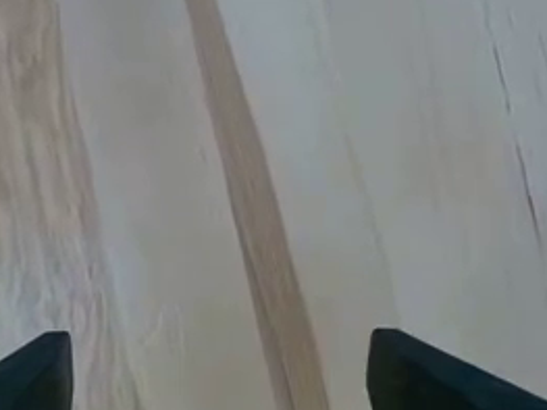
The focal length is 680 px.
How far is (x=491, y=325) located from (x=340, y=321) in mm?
46

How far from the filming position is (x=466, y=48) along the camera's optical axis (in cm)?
23.2

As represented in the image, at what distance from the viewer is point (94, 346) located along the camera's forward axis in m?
0.217

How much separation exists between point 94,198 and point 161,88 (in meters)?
0.044

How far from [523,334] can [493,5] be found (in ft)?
0.345

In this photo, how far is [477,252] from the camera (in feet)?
0.735

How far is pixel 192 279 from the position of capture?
221mm

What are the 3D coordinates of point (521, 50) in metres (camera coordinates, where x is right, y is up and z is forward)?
(0.077, 0.048, 0.232)

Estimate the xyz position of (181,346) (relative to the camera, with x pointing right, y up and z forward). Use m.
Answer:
(-0.030, -0.047, 0.218)

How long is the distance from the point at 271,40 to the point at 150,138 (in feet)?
0.169

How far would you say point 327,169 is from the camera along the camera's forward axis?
226mm

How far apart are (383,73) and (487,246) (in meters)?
0.064

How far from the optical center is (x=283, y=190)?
0.225 m

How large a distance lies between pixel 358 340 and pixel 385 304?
0.014 meters

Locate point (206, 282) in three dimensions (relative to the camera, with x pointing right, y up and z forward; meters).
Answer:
(-0.022, -0.025, 0.221)

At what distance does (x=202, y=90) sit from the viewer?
228mm

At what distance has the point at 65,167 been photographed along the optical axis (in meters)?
0.224

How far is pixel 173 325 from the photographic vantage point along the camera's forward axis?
21.9 centimetres
